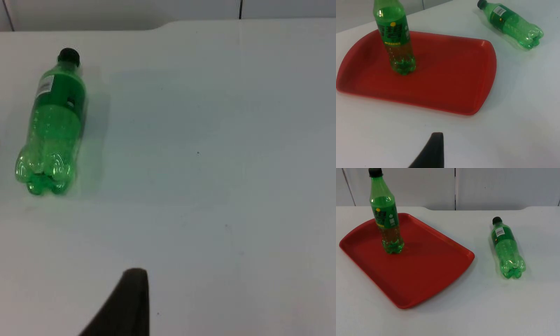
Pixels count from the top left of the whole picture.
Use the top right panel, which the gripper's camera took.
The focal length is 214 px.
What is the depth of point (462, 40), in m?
0.61
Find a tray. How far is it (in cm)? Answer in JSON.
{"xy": [451, 77], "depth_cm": 53.4}
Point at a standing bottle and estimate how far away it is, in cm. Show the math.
Pixel: (395, 42)
Endpoints: (382, 40), (408, 31)
Size in pixels = √((408 - 382)² + (40 - 31)²) = 28 px
Physical size ≈ 5.9 cm
Depth = focal length · physical size / size in pixels = 214 · 5.9 / 28 = 45.1 cm
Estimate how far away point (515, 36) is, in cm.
59.1
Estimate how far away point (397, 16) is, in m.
0.43
